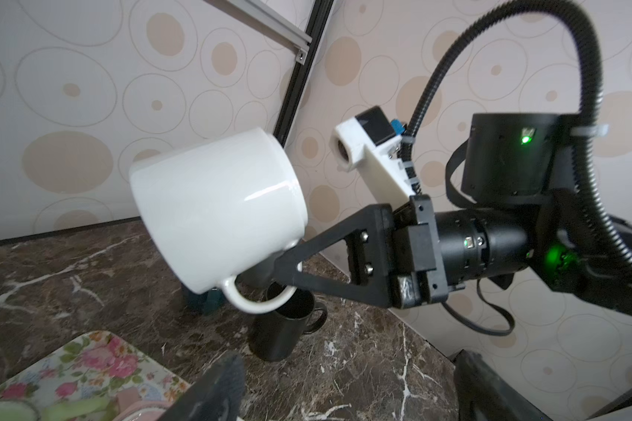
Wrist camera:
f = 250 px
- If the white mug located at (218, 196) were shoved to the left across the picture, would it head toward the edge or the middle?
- The edge
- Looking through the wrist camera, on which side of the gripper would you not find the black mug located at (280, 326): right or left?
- Right
